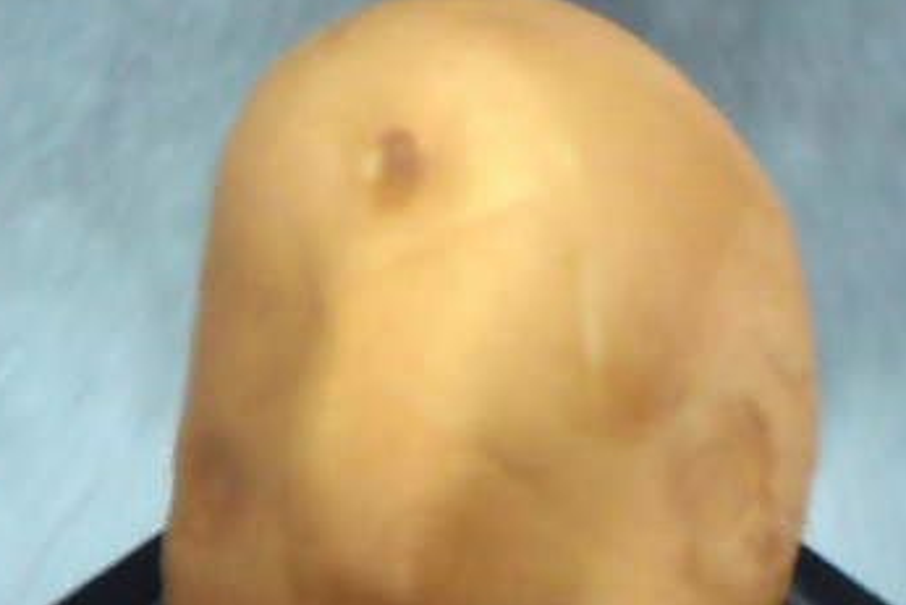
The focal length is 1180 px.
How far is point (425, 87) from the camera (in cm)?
8.6
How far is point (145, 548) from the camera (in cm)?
11.6
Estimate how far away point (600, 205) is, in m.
0.082
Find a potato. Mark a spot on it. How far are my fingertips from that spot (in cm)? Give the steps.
Where the fingertips would meet: at (485, 535), depth ≈ 13.4 cm
Potato: at (493, 467), depth ≈ 7.9 cm
Forward = object depth − fingertip depth = 7.9 − 13.4 = -5.5 cm
Right of the fingertips ≈ 0.1 cm
Down from the fingertips ≈ -1.5 cm
Straight-line distance = √(forward² + right² + down²) = √((-5.5)² + 0.1² + (-1.5)²) = 5.7 cm
